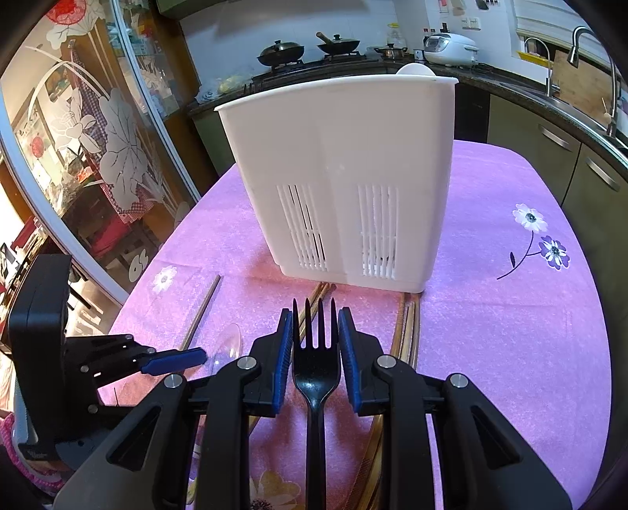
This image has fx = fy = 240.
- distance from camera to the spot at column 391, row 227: 14.4 cm
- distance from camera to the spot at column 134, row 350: 14.5 cm
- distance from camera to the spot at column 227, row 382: 6.9 cm
